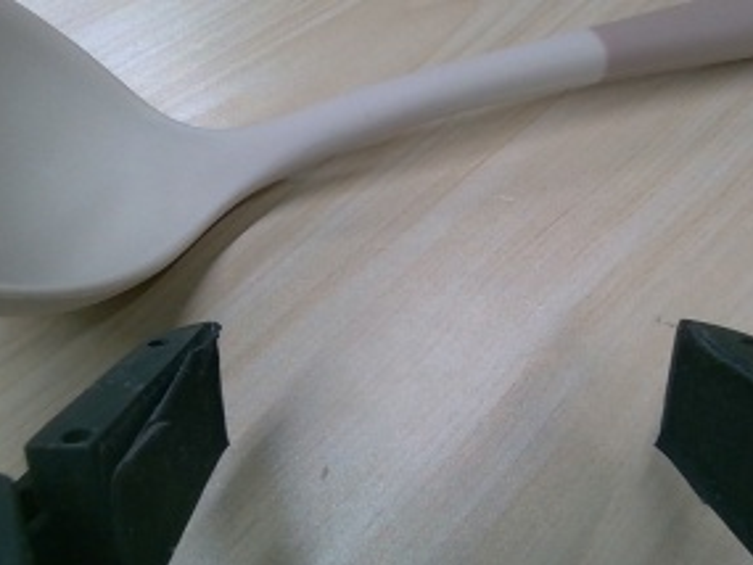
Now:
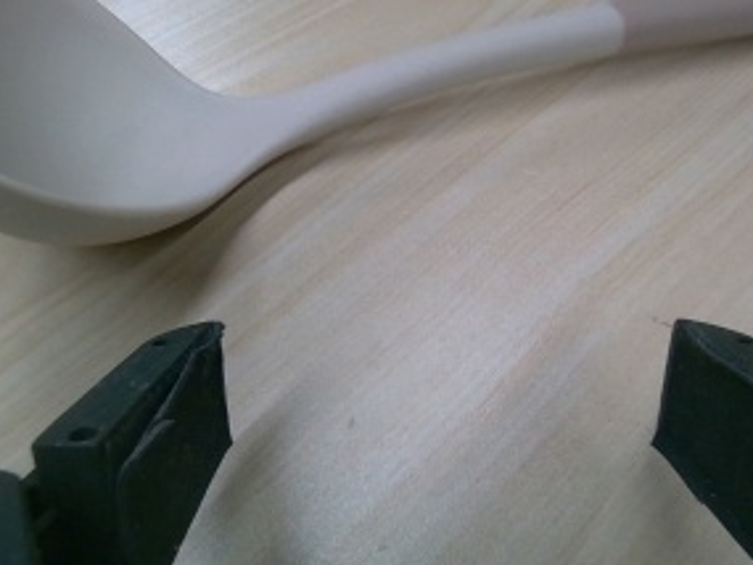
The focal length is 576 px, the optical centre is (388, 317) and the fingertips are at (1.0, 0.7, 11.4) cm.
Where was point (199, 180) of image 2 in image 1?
[169, 228]
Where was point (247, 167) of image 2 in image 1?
[216, 209]
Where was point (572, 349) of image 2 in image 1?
[556, 381]
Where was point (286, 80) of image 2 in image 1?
[257, 109]
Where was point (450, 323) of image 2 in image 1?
[427, 362]
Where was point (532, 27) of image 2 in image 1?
[510, 57]
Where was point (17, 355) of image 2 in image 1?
out of view
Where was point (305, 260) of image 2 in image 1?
[275, 298]
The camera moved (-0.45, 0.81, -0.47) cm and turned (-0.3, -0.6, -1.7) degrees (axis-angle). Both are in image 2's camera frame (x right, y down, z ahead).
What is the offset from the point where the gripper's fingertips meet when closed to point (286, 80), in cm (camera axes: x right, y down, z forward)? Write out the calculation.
Same point in image 1: (257, 109)
Lens distortion: small
With the camera's turn undone = (257, 109) rotated by (0.3, 0.6, 1.7) degrees = (269, 102)
Disparity in y = 102 - 80 = 22 px
Pixels from centre = 102 - 317 = -215 px
Depth = (focal length * move down - pixels from centre * move ahead) / disparity = (576 * 0.81 - (-215) * (-0.47)) / 22 = (466.56 - 101.05) / 22 = 365.51 / 22 = 16.6 cm
Right of the camera = (x - centre x) * depth / focal length = (286 - 388) * 16.6 / 576 = -2.9 cm
Down from the camera = (y - centre y) * depth / focal length = (80 - 317) * 16.6 / 576 = -6.8 cm
Offset = (right, down, depth) - fingertips = (-2.9, -6.8, 16.6) - (1.0, 0.7, 11.4) = (-3.9, -7.5, 5.2) cm
Between the fingers? no
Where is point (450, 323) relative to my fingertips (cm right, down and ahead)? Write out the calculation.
Same point in image 1: (427, 362)
Lens distortion: small
With the camera's turn undone = (427, 362) rotated by (0.3, 0.6, 1.7) degrees = (432, 360)
Disparity in y = 360 - 323 = 37 px
Pixels from centre = 360 - 317 = 43 px
Depth = (focal length * move down - pixels from centre * move ahead) / disparity = (576 * 0.81 - 43 * (-0.47)) / 37 = (466.56 - (-20.21)) / 37 = 486.77 / 37 = 13.2 cm
Right of the camera = (x - centre x) * depth / focal length = (450 - 388) * 13.2 / 576 = 1.4 cm
Down from the camera = (y - centre y) * depth / focal length = (323 - 317) * 13.2 / 576 = 0.1 cm
Offset = (right, down, depth) - fingertips = (1.4, 0.1, 13.2) - (1.0, 0.7, 11.4) = (0.4, -0.6, 1.8) cm
Between the fingers? no
